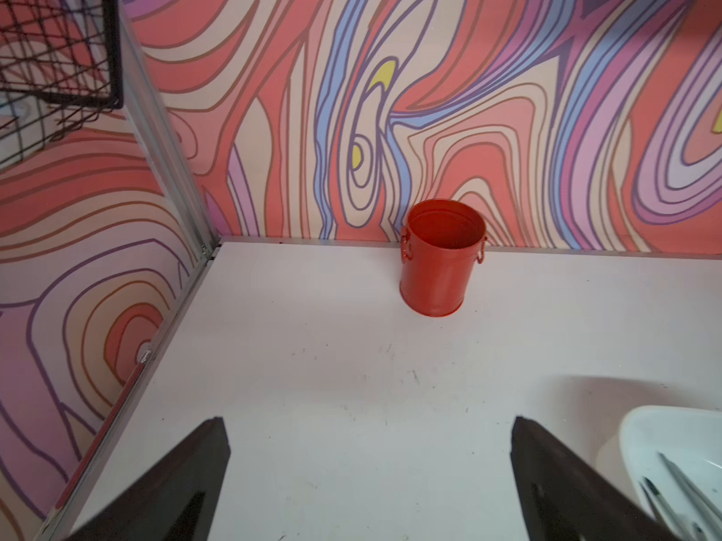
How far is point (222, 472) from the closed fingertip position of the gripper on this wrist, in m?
0.046

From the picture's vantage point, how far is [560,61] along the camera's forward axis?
357 mm

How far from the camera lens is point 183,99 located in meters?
0.403

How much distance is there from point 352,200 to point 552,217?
0.321 meters

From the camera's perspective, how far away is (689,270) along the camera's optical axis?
45.7 cm

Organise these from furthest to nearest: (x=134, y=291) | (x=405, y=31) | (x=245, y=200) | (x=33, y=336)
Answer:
(x=245, y=200)
(x=134, y=291)
(x=405, y=31)
(x=33, y=336)

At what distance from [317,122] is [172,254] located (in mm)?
295

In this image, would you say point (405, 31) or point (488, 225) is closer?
point (405, 31)

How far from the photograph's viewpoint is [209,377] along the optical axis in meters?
0.354

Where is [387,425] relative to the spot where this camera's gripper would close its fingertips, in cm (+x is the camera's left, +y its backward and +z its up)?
(-2.6, -22.1, -10.2)

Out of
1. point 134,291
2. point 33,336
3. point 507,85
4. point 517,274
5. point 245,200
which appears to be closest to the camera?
point 33,336

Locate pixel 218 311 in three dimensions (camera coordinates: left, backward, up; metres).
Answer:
(0.193, -0.415, -0.052)

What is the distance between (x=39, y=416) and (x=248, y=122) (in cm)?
37.8

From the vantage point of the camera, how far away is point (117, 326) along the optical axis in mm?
383

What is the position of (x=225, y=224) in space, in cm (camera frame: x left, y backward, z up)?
(23.4, -52.7, 7.4)

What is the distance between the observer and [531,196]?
46.2 cm

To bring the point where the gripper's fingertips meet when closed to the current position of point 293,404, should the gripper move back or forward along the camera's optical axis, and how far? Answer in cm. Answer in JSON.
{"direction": "forward", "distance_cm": 23.8}

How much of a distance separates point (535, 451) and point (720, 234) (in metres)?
0.688

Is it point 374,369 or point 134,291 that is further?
point 134,291

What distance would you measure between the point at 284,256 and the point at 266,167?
0.129 meters

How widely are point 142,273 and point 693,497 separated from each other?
0.647 meters

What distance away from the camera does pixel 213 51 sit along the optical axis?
36.7 centimetres

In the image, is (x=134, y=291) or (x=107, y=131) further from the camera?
(x=134, y=291)

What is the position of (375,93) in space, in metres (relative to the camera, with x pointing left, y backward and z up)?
(-0.019, -0.387, 0.213)

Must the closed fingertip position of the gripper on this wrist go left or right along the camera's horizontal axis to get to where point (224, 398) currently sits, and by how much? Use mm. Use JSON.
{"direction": "left", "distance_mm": 152}

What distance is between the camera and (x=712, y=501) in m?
0.271

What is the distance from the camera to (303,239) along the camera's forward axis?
1.736 feet
